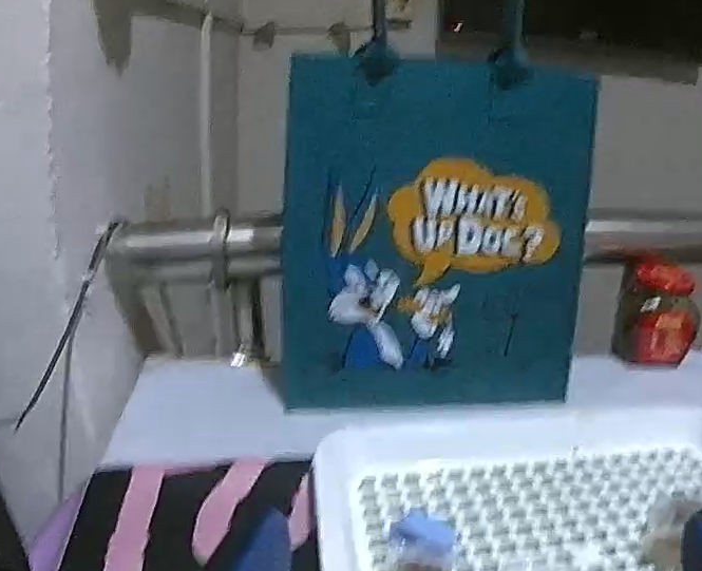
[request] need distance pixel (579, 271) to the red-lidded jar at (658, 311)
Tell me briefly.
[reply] My estimate is 12.8 cm.
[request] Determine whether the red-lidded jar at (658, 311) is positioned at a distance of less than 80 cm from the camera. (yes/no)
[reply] yes
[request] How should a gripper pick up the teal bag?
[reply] It should grasp the bag by the handles at the top and lift it gently.
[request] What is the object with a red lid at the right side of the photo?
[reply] It is a jar with a red label.
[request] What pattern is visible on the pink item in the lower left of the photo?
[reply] Pink and black stripes.
